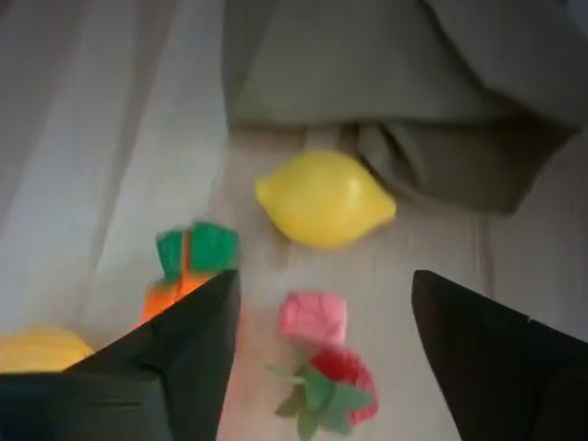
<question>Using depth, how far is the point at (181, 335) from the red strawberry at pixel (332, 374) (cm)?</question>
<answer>About 9.6 centimeters</answer>
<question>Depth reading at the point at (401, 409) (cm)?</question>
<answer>About 17.5 centimeters</answer>
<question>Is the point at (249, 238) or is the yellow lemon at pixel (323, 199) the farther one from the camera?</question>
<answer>The point at (249, 238)</answer>
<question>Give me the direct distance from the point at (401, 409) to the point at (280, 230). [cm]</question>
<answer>About 9.6 centimeters</answer>
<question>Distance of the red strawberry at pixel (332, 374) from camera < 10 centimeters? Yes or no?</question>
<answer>No</answer>
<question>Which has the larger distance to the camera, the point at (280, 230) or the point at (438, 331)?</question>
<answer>The point at (280, 230)</answer>
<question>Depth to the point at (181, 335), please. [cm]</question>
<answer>About 6.9 centimeters</answer>
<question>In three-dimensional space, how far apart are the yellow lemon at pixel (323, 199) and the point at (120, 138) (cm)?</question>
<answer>About 11.4 centimeters</answer>
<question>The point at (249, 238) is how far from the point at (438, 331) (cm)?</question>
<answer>About 11.7 centimeters</answer>
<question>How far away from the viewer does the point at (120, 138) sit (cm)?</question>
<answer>About 20.4 centimeters</answer>
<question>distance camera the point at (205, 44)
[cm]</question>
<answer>About 22.7 centimeters</answer>
